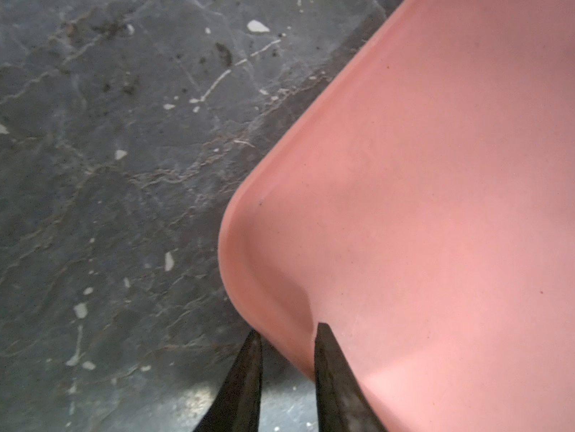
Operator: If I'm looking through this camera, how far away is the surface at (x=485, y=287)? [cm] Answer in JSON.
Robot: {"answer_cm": 10.8}
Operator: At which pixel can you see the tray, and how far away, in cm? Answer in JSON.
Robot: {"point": [430, 187], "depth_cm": 10.7}
